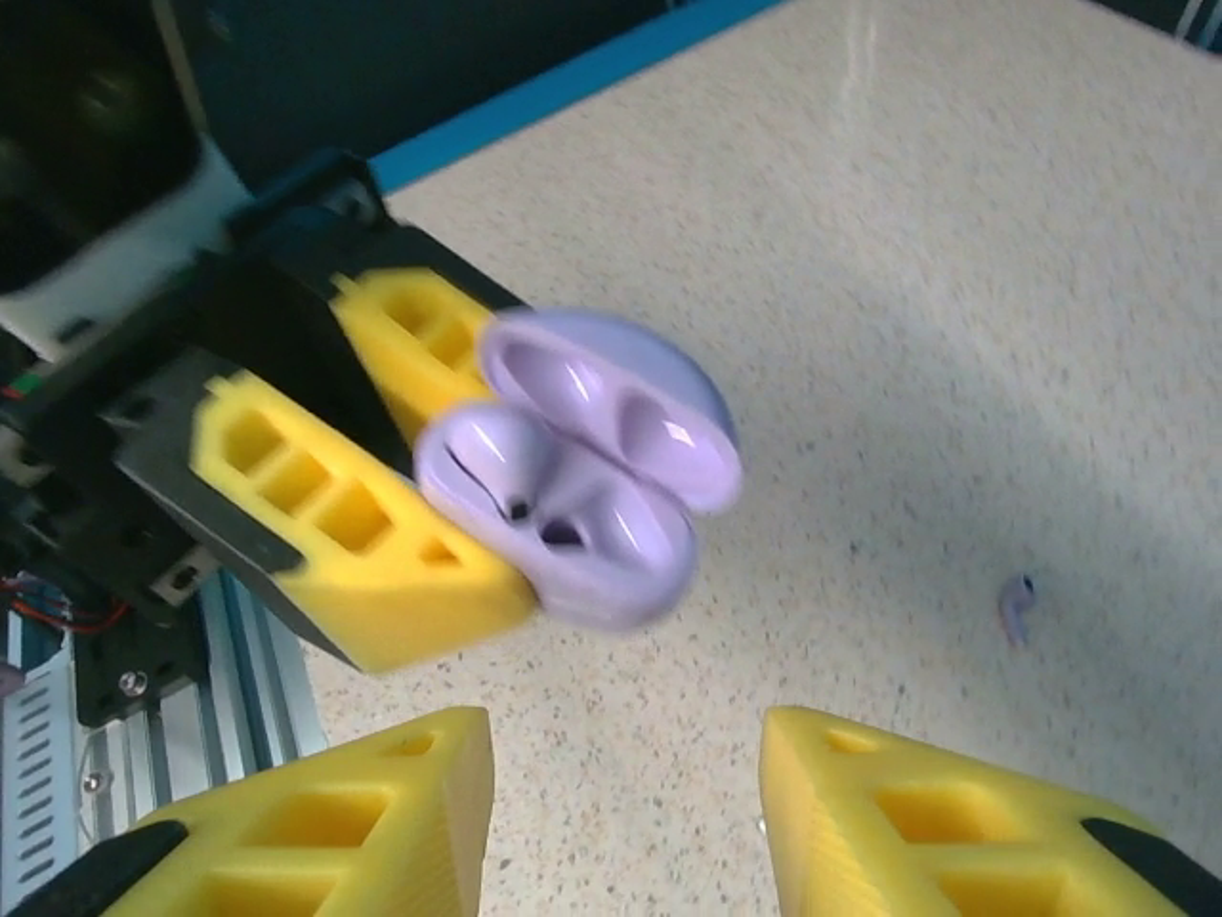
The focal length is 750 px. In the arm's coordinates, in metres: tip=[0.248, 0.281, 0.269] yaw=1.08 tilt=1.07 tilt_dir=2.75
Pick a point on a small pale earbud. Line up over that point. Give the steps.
Small pale earbud: at (503, 447)
Going straight down, the gripper lands at: (734, 901)
Gap right in the picture ≈ -0.017 m
Gap up in the picture ≈ 0.042 m
Picture right, in the arm's axes = (cos(yaw), sin(yaw)) = (cos(1.08), sin(1.08)) = (0.471, 0.882)
Picture up, in the arm's axes = (-sin(yaw), cos(yaw)) = (-0.882, 0.471)
Move = gap right × picture right + gap up × picture up = -0.017 × (0.471, 0.882) + 0.042 × (-0.882, 0.471) = (-0.045, 0.005) m
New position = tip + move = (0.248, 0.281) + (-0.045, 0.005) = (0.203, 0.286) m
Distance to move = √((-0.045)² + 0.005²) = 0.045 m
Lined up before the move (within 0.02 m)? 0.045 ≥ 0.02, so no
